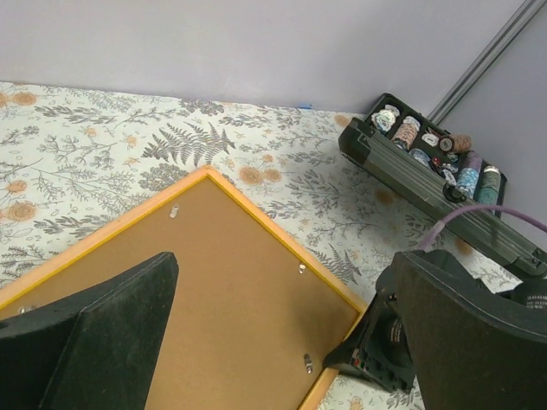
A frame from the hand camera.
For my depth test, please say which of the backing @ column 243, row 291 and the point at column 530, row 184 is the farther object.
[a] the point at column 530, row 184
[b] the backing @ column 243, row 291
[a] the point at column 530, row 184
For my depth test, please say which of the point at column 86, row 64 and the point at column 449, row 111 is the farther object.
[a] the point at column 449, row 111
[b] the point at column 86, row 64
[a] the point at column 449, row 111
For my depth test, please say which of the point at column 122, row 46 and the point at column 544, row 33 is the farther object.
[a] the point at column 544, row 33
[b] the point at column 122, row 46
[a] the point at column 544, row 33
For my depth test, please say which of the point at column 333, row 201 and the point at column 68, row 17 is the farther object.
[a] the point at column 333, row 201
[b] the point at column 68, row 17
[a] the point at column 333, row 201
